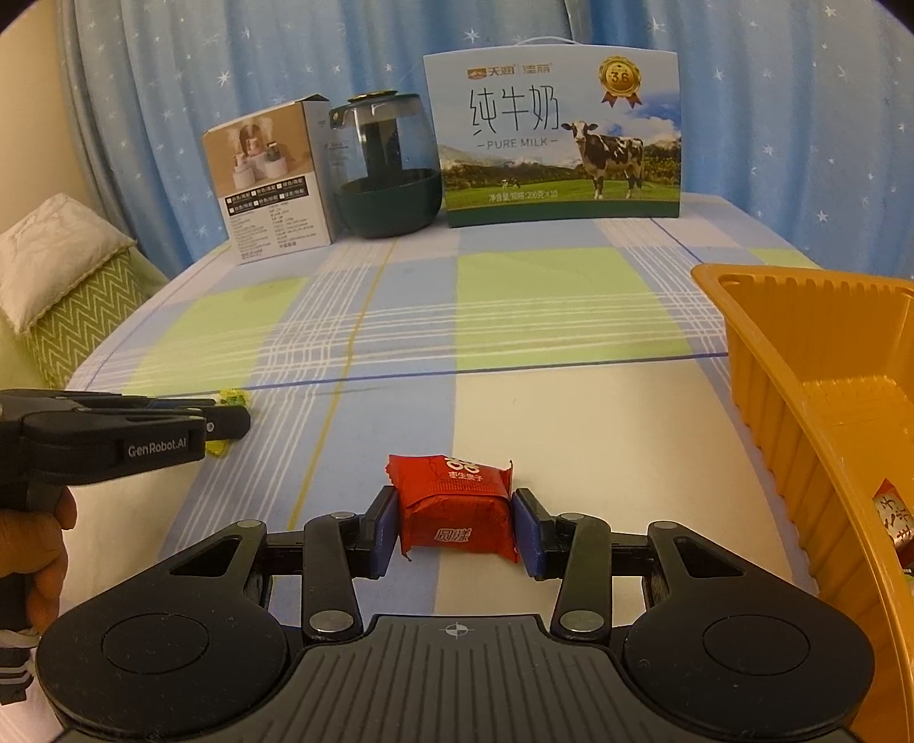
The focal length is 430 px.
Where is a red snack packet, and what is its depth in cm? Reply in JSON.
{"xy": [452, 501], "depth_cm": 12.9}
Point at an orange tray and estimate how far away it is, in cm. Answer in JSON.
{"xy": [820, 344], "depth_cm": 18.5}
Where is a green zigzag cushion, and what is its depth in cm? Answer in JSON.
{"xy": [103, 315], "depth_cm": 81.9}
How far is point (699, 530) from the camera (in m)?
0.151
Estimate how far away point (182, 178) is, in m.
0.885
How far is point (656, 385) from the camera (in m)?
0.219
